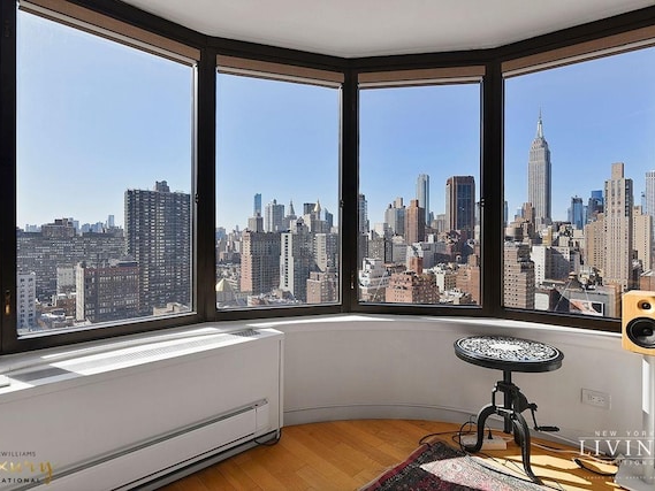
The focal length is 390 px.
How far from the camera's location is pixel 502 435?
8.13ft

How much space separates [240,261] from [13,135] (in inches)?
54.1

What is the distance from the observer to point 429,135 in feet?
9.16

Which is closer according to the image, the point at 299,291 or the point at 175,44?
the point at 175,44

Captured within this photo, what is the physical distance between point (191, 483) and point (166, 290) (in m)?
1.07

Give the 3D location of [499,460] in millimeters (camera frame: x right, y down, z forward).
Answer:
(947, 1191, 2202)

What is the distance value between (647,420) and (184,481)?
7.63 ft

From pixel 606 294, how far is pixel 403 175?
145cm

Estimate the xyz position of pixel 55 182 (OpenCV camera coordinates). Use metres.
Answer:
(-1.39, -0.32, 1.97)

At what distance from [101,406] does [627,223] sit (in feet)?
9.60

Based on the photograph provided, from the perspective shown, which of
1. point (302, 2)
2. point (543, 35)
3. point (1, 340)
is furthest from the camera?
point (543, 35)

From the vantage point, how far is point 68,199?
6.62 ft

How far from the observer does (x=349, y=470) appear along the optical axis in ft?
6.90

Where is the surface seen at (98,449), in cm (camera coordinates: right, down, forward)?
(-100, 89, 168)

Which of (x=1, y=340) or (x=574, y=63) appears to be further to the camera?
(x=574, y=63)

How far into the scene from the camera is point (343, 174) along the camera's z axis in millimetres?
2850

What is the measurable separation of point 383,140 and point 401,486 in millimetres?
2140

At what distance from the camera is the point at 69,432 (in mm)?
1597

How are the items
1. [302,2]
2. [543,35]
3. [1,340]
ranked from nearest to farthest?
[1,340] → [302,2] → [543,35]

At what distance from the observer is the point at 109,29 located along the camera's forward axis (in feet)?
6.88

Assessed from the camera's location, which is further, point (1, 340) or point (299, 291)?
point (299, 291)

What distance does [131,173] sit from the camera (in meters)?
2.23

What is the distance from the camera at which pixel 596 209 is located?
243cm
